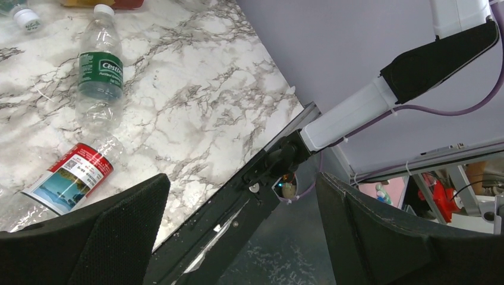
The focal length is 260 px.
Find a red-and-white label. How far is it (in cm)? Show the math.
Pixel: (62, 188)
Opposite edges: (54, 163), (85, 198)
Span in pixels = √((85 - 54)² + (198 - 163)²) = 47 px
Actual span ≈ 6.0 cm
Distance from the camera = focal length × actual span / span in pixels = 260 × 6.0 / 47 = 33.2 cm
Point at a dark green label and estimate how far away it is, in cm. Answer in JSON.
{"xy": [100, 65], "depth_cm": 40.3}
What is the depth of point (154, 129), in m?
0.493
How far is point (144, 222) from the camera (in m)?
0.116
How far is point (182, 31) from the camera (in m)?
0.602
